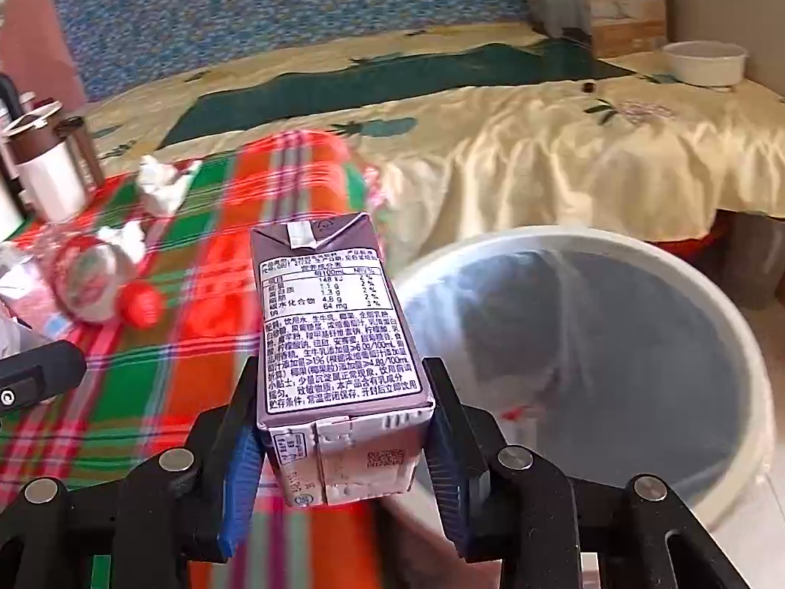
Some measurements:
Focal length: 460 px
| the purple drink carton physical width | 3.5 centimetres |
| closer to viewer the purple drink carton vs the white bowl | the purple drink carton |
| the yellow sheet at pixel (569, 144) depth value | 60.6 centimetres |
